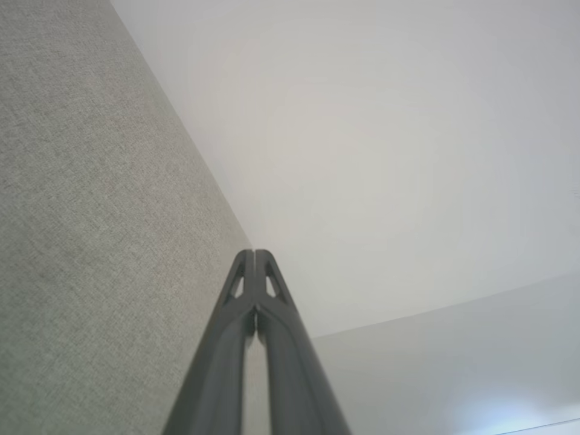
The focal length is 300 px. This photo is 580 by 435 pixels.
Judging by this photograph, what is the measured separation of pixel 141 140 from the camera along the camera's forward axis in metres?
0.267

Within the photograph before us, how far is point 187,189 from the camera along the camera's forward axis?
319 millimetres

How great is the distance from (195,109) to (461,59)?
0.440m

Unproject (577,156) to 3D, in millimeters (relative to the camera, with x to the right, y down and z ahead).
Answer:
(477, -101, 520)

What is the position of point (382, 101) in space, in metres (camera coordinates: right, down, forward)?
(0.155, -0.198, 0.515)

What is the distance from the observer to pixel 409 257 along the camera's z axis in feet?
2.308

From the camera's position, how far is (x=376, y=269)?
0.737 m

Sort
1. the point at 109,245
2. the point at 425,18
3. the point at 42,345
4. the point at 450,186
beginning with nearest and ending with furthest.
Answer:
the point at 42,345 < the point at 109,245 < the point at 425,18 < the point at 450,186

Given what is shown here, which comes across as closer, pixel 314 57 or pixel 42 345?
pixel 42 345

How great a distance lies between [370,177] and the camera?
0.599 metres

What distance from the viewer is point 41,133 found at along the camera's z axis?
16.6 cm

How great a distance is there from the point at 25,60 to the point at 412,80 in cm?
49.9

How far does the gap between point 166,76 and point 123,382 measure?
49.9 cm

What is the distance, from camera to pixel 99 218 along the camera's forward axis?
0.189 meters

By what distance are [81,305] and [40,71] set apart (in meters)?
0.162

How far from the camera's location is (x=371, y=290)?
781mm

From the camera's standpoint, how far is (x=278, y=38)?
47.4 centimetres

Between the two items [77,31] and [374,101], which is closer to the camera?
[77,31]

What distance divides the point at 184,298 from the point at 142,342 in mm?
57

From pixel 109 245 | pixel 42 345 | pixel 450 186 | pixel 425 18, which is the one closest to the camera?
pixel 42 345

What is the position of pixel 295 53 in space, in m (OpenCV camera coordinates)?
(0.009, -0.272, 0.484)

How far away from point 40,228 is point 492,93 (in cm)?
58.6

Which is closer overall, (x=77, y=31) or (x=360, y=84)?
(x=77, y=31)
